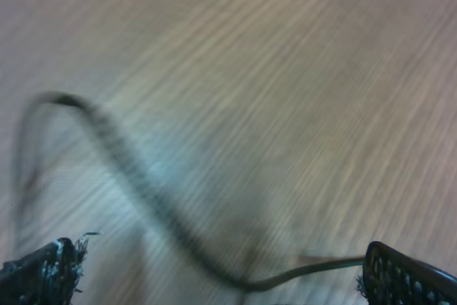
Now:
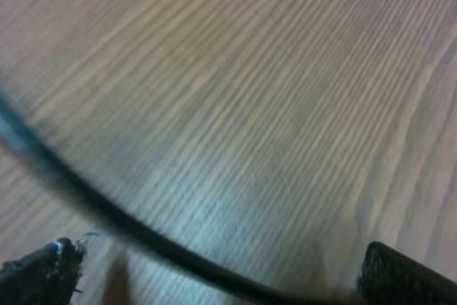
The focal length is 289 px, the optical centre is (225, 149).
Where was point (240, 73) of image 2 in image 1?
[268, 101]
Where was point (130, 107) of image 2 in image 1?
[189, 117]
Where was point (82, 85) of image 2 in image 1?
[151, 93]
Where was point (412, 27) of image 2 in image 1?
[383, 83]
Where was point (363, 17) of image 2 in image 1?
[354, 69]
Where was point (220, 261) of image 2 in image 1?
[250, 229]
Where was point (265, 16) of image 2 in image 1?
[289, 56]
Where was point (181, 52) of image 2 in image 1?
[227, 77]
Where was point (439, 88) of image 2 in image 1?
[390, 131]
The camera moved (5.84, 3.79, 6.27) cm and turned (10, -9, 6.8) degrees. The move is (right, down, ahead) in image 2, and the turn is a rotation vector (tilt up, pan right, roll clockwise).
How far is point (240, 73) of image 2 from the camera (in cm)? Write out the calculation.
Same point in image 1: (268, 101)
Lens distortion: small
With the camera's turn undone = (268, 101) rotated by (-10, 9, -6.8) degrees = (312, 144)
Parallax in x = 312 - 240 = 72 px
Pixels from centre = 312 - 225 = 87 px
Depth = (focal length * move right - pixels from centre * move ahead) / parallax = (289 * 5.84 - 87 * 6.27) / 72 = (1687.76 - 545.49) / 72 = 1142.27 / 72 = 15.9 cm
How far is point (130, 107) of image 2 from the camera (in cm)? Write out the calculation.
Same point in image 1: (189, 117)
Lens distortion: small
With the camera's turn undone = (189, 117) rotated by (-10, 9, -6.8) degrees = (234, 169)
Parallax in x = 234 - 130 = 104 px
Pixels from centre = 234 - 225 = 9 px
Depth = (focal length * move right - pixels from centre * move ahead) / parallax = (289 * 5.84 - 9 * 6.27) / 104 = (1687.76 - 56.43) / 104 = 1631.33 / 104 = 15.7 cm
